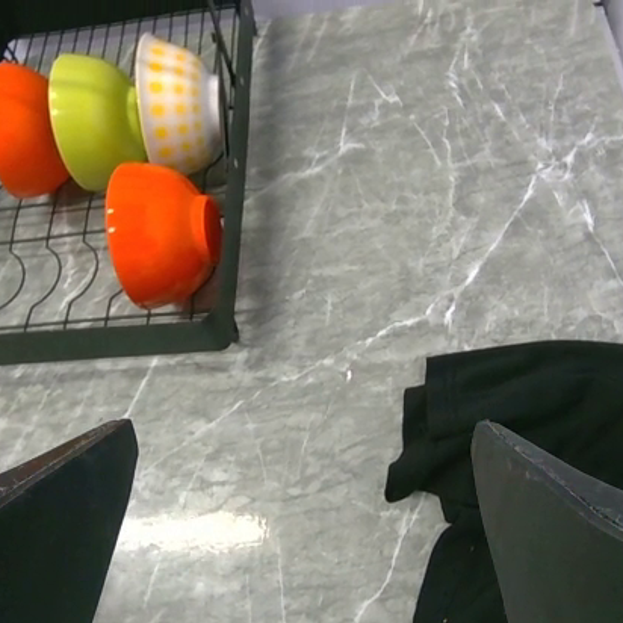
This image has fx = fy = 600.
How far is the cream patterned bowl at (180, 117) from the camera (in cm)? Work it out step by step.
Actual span ≈ 6.5 cm
Edges: (138, 105), (220, 100)
Apparent span = sqrt((220 - 138)^2 + (105 - 100)^2) = 82 px
Distance from the camera = focal length * actual span / apparent span = 600 * 6.5 / 82 = 47.6 cm
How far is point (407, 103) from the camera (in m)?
0.56
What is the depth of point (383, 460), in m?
0.42
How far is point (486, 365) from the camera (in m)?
0.43
